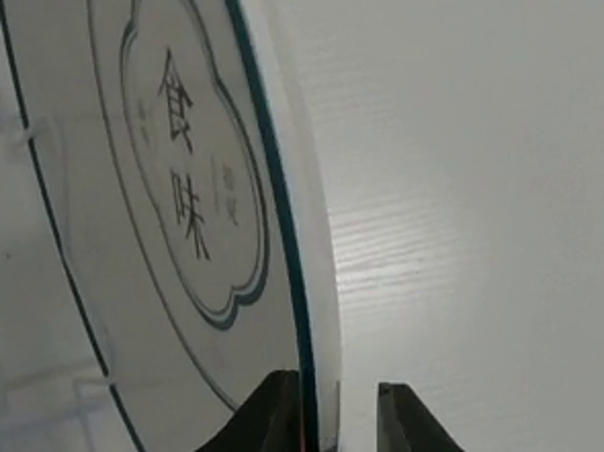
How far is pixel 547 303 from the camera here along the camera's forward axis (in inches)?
14.71

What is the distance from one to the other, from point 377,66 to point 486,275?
0.349 feet

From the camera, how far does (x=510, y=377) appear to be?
0.36 meters

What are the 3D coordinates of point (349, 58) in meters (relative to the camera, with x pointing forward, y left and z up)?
(0.360, -0.021, 0.073)

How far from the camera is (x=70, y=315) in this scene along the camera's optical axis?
0.32 m

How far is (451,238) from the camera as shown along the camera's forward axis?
364 mm

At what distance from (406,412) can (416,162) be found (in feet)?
0.82

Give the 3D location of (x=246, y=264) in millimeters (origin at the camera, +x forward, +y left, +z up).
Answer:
(152, 10, -7)

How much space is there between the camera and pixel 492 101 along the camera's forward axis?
1.238 feet

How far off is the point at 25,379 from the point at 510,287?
0.699 ft

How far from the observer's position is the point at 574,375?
374 millimetres

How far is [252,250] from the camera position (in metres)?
0.15

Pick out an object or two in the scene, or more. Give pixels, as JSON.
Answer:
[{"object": "pale greyish-white plate", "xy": [170, 154]}]

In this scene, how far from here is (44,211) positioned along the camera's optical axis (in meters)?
0.32

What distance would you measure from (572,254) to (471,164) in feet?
0.22
